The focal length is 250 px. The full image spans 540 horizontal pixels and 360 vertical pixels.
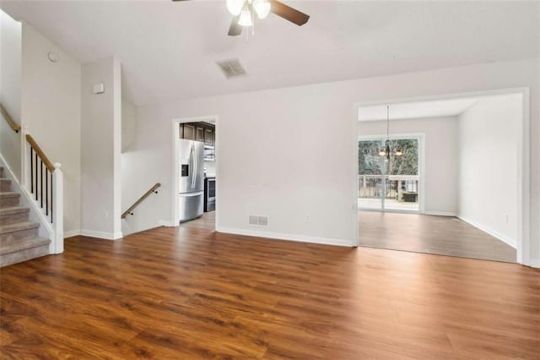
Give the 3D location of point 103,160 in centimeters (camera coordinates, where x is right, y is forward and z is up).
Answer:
(-285, 426, 32)

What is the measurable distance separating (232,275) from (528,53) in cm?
440

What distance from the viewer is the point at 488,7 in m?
2.55

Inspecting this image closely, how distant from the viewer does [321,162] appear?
4.04 m

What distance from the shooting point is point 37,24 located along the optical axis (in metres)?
3.74

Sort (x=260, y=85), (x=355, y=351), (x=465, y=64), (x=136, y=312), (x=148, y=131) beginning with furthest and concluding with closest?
(x=148, y=131) > (x=260, y=85) > (x=465, y=64) > (x=136, y=312) > (x=355, y=351)

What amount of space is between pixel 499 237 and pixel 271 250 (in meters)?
4.14

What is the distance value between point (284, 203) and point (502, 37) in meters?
3.46

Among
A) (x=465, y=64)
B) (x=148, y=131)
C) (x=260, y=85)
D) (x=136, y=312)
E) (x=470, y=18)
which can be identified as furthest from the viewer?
(x=148, y=131)

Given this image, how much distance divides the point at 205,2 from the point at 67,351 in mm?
3506

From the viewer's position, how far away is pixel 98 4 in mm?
3277

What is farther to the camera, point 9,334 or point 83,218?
point 83,218

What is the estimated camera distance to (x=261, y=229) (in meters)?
4.46

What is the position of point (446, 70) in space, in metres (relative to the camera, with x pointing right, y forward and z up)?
(2.40, 3.39, 1.49)

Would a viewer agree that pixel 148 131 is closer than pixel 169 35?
No

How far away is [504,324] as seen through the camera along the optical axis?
1.87 metres

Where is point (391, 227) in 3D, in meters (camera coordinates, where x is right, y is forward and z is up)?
(2.59, 5.34, -1.02)

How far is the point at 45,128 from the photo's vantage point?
159 inches

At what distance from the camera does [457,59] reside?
3.21m

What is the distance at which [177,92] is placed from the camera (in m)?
4.77

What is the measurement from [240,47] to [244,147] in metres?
1.64

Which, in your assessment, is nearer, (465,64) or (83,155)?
(465,64)

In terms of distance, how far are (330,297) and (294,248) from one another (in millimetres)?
1485
